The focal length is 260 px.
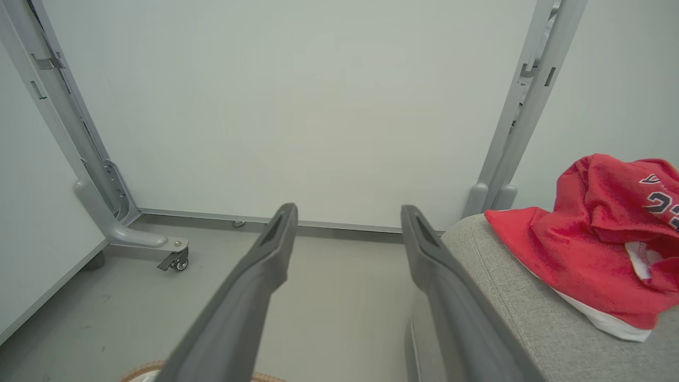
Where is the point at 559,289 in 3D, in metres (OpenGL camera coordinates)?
(0.199, -0.090, -0.226)

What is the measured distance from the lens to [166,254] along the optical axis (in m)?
0.723

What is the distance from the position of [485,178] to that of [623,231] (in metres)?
0.407

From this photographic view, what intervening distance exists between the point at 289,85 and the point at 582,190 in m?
0.503

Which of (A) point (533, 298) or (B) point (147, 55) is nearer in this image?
(A) point (533, 298)

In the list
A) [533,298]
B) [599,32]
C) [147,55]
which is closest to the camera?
[533,298]

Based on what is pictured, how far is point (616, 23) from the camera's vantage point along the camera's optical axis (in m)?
0.422

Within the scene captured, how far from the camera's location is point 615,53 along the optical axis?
44.6cm

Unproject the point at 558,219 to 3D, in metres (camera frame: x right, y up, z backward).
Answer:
(0.225, -0.030, -0.259)

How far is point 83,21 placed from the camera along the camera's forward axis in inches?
19.56

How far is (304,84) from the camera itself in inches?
21.13

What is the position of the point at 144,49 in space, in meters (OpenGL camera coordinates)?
(-0.404, 0.293, -0.522)

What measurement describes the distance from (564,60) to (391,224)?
1.640 feet

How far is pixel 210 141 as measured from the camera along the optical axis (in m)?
0.628

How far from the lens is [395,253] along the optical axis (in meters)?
0.740

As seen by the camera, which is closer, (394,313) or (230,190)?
(394,313)

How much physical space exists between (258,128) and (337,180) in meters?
0.222

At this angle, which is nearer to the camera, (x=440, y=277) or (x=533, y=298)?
(x=440, y=277)

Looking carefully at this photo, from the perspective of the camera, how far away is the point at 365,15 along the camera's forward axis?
0.461 metres

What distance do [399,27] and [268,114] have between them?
316mm

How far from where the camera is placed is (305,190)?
67.9 centimetres

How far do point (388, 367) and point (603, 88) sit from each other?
68.5cm

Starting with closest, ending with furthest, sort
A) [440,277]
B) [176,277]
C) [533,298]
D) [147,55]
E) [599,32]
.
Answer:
[440,277] < [533,298] < [599,32] < [147,55] < [176,277]
